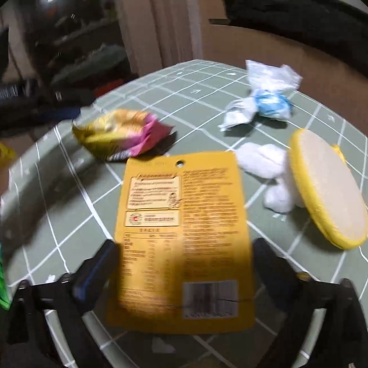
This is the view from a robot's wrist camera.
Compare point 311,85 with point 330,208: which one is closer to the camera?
Looking at point 311,85 and point 330,208, what sits nearer the lens is point 330,208.
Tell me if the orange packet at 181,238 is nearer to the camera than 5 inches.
yes
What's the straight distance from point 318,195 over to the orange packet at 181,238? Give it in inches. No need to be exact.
The real-world distance between point 318,195 and the orange packet at 181,238 is approximately 4 inches.
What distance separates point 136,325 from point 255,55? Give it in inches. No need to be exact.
A straight line from point 136,325 to point 255,55 would be 28 inches long.
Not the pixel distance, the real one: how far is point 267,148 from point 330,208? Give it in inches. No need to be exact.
Between point 267,148 and point 330,208, the distance is 3 inches.
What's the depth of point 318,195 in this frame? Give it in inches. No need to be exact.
The depth of point 318,195 is 3 inches.
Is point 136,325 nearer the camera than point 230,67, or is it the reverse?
Looking at point 136,325 and point 230,67, what sits nearer the lens is point 136,325.
